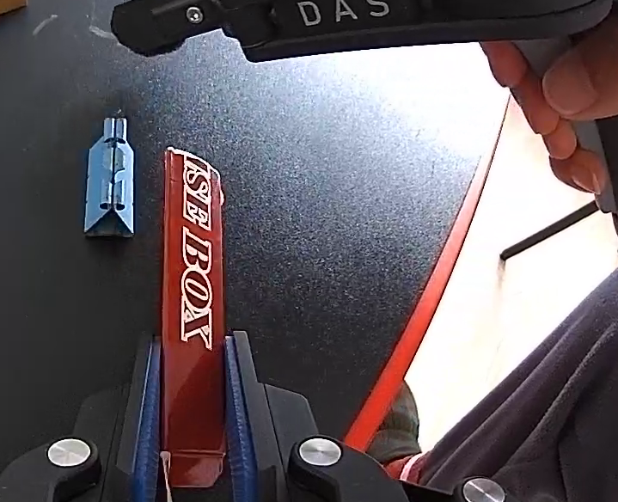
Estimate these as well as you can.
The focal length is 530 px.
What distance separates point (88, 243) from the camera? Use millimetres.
It's roughly 147 millimetres from the lens.
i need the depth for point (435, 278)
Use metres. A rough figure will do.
About 0.19 metres.
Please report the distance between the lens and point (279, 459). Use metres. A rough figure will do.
0.09 metres from the camera.
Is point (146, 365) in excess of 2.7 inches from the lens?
yes
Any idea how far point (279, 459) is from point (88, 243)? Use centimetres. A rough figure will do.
Roughly 9 centimetres.
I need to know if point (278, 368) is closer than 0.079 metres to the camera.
no
